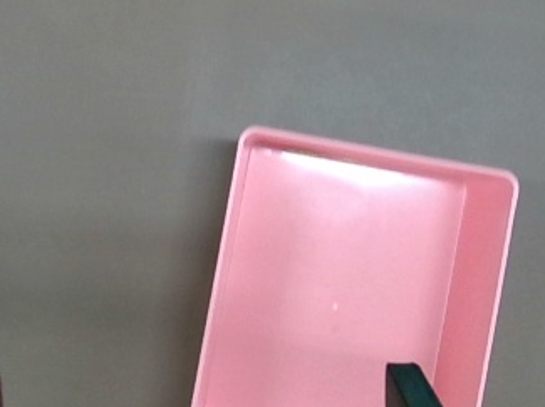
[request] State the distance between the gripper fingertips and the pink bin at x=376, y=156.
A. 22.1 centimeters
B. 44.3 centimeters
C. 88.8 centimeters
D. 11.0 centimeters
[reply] B. 44.3 centimeters
